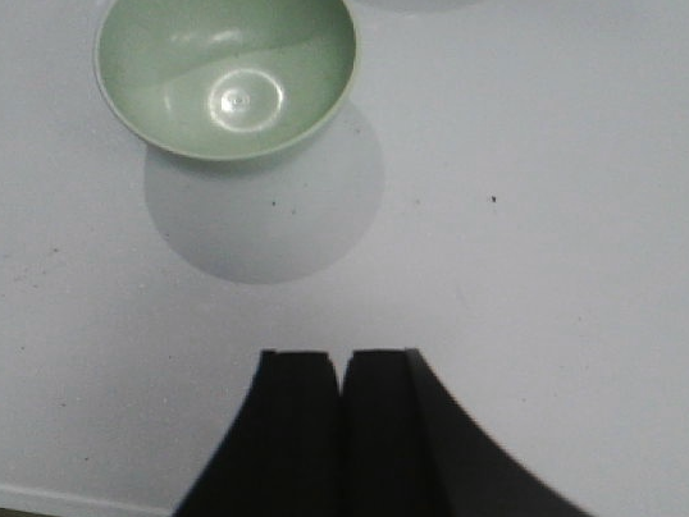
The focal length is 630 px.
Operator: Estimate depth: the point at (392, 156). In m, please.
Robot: The point at (392, 156) sits 0.370m from the camera.
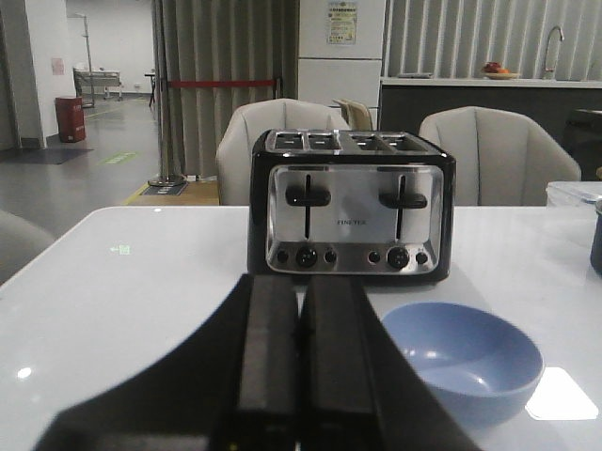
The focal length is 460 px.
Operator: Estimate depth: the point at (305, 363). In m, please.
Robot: The point at (305, 363) sits 0.085m from the camera.
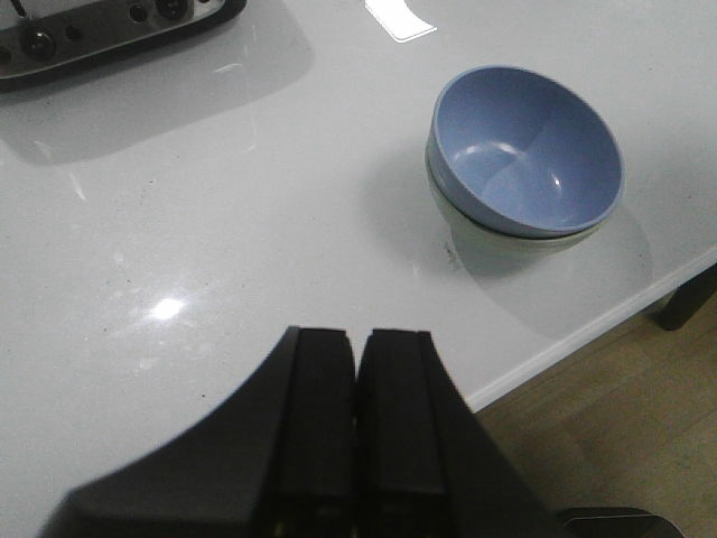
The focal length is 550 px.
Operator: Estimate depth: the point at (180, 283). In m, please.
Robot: The point at (180, 283) sits 0.390m from the camera.
